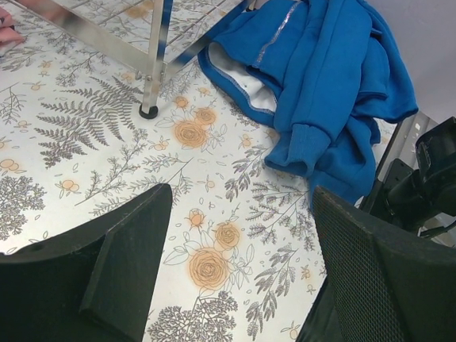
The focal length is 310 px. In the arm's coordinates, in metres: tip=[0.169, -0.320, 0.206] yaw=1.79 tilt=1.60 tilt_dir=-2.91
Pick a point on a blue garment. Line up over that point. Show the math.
Blue garment: pixel (325, 55)
Where the gripper would land: (168, 300)
Offset right in the image ~ 0.160 m
Offset up in the image ~ 0.334 m
Image right, in the arm's axes = (cos(yaw), sin(yaw)) = (cos(1.79), sin(1.79)) = (-0.217, 0.976)
Image up, in the arm's axes = (-sin(yaw), cos(yaw)) = (-0.976, -0.217)
Move = offset right * image right + offset up * image up = 0.160 * (-0.217, 0.976) + 0.334 * (-0.976, -0.217) = (-0.361, 0.084) m
Goal = tip + move = (0.169, -0.320) + (-0.361, 0.084) = (-0.192, -0.236) m
Distance to move = sqrt((-0.361)**2 + 0.084**2) = 0.371 m
Lined up to begin with (within 0.02 m)? 0.371 >= 0.02, so no
